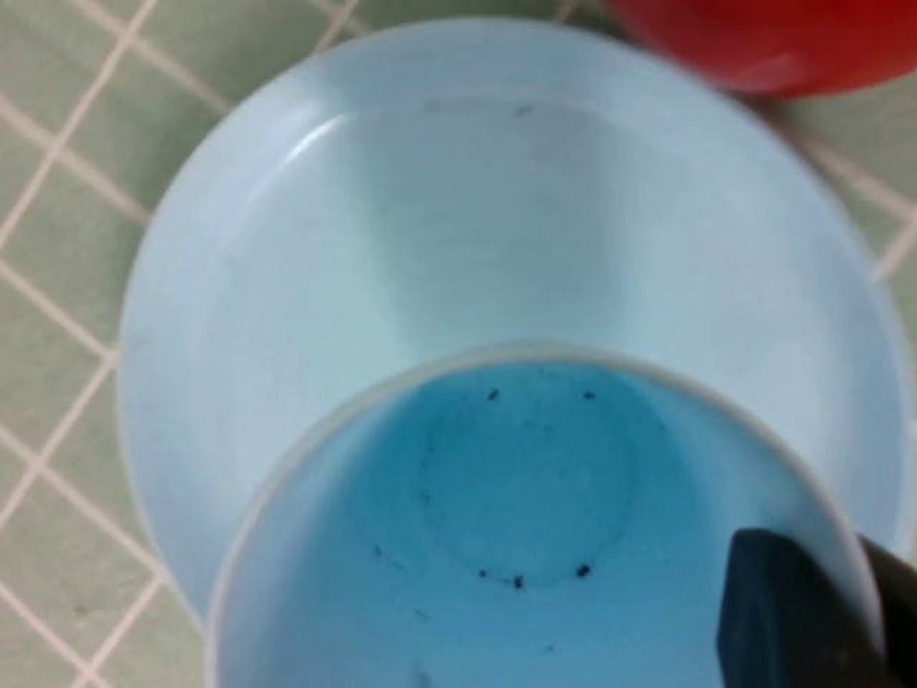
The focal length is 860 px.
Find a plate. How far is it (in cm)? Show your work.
Position in the image: (444, 189)
Opposite edges: (122, 336), (868, 267)
Size in pixels = sqrt((868 - 122)^2 + (336 - 267)^2) = 749 px
True size ≈ 20.5 cm
Distance from the camera = focal length * true size / size in pixels = 860 * 20.5 / 749 = 23.5 cm
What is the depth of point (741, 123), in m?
0.23
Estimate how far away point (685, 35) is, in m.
0.21
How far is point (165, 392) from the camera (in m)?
0.26
